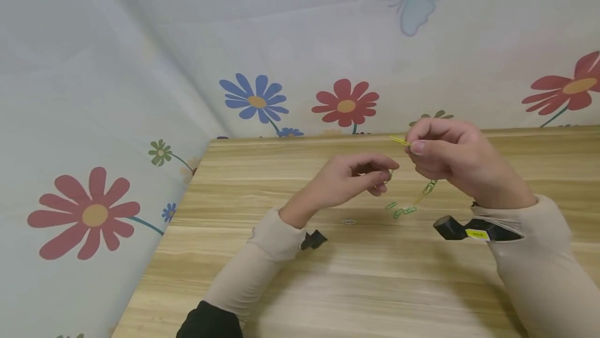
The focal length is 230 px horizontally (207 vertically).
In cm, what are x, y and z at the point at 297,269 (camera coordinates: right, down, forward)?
(-1.4, 19.9, 41.6)

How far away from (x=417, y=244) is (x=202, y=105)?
0.593 metres

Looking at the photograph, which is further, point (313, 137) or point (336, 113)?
point (313, 137)

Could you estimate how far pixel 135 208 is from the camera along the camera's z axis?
475mm

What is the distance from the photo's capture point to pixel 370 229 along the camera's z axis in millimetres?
456

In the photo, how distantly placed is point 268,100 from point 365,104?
223mm

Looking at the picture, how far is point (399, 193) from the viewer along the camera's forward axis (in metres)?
0.490

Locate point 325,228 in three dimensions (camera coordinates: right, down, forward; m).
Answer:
(0.041, 0.129, 0.465)

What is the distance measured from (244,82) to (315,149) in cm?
23.7

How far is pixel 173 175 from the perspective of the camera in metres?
0.586

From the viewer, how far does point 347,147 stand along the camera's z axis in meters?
0.593

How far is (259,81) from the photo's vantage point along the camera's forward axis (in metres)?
0.485

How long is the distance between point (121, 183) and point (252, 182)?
10.09 inches

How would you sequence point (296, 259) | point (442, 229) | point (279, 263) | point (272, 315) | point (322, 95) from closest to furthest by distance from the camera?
1. point (442, 229)
2. point (279, 263)
3. point (272, 315)
4. point (296, 259)
5. point (322, 95)

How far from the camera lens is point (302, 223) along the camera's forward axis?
0.319 meters

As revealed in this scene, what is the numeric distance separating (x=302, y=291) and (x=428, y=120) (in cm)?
35.1

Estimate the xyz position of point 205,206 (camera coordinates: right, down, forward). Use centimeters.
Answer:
(-24.2, 9.8, 55.8)

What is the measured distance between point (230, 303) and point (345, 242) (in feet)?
0.744

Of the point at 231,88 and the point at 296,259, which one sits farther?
the point at 231,88

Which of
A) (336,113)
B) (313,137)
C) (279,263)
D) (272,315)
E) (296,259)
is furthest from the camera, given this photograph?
(313,137)

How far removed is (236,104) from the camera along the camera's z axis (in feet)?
1.844

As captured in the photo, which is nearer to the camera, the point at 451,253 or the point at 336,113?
the point at 451,253

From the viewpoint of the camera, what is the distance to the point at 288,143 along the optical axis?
622mm
